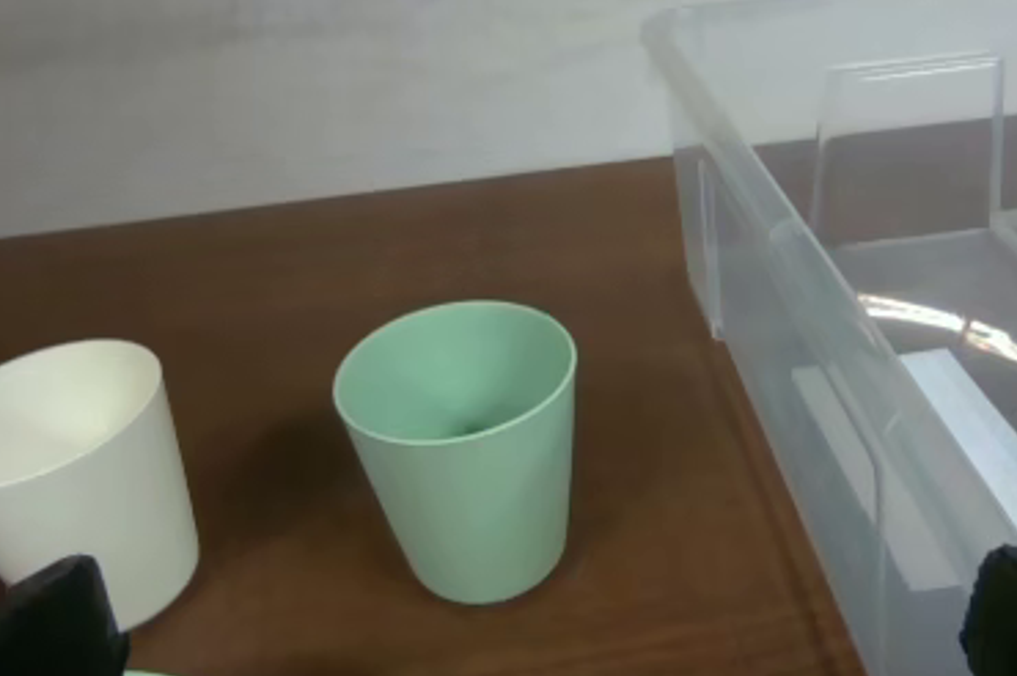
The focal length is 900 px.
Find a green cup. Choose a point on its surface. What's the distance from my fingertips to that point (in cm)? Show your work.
Where the fingertips would meet: at (543, 601), depth ≈ 9.5 cm
Green cup: at (454, 380), depth ≈ 33.0 cm
Forward = object depth - fingertip depth = 33.0 - 9.5 = 23.5 cm
Right of the fingertips ≈ -3.5 cm
Down from the fingertips ≈ 0.1 cm
Distance = √(forward² + right² + down²) = √(23.5² + (-3.5)² + 0.1²) = 23.8 cm
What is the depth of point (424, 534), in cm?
28.8
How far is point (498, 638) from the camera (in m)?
0.30
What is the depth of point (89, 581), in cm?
9.1
